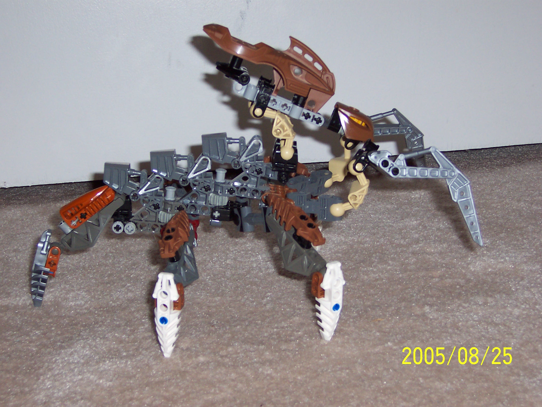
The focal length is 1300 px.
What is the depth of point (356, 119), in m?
0.85
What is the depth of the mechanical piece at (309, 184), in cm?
87.2
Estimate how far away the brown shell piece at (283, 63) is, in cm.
84.5
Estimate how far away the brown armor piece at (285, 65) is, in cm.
84.5
